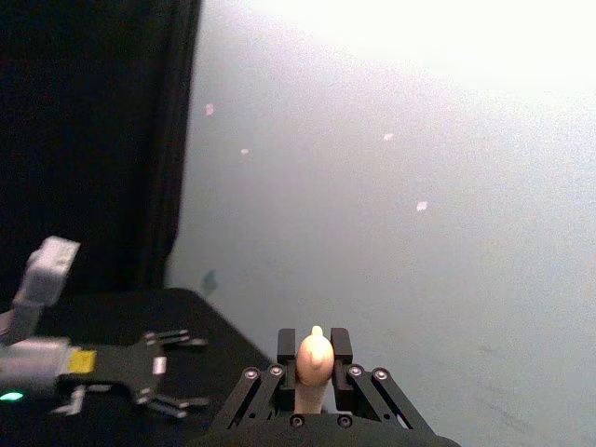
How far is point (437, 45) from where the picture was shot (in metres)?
0.476

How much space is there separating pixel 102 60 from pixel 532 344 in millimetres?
998

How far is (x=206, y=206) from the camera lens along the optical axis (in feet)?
2.953

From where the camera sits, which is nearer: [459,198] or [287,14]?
[459,198]

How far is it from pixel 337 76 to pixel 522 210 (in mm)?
354

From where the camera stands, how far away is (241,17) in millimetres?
811

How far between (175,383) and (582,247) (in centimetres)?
57.1

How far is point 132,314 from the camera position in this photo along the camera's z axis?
0.755 m

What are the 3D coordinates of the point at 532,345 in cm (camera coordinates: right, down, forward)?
(25.3, 13.0, 39.0)

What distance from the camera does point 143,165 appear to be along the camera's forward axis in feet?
3.191

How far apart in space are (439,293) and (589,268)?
0.524 feet

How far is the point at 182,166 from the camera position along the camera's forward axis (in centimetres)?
98.3

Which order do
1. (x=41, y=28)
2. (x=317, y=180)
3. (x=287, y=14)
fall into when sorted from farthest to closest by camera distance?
(x=41, y=28) > (x=287, y=14) > (x=317, y=180)

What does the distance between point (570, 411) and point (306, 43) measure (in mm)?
642

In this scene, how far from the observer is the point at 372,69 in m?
0.552

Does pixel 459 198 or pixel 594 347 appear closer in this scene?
pixel 594 347

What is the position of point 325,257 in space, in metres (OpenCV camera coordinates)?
(0.049, 0.056, 0.609)

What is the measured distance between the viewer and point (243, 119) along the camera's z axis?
2.600ft

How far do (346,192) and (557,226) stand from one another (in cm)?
28.5

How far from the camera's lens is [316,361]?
0.466ft

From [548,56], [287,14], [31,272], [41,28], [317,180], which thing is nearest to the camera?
[31,272]

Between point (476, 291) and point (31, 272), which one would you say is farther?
point (476, 291)

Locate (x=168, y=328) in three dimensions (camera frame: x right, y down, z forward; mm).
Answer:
(-256, 209, 730)
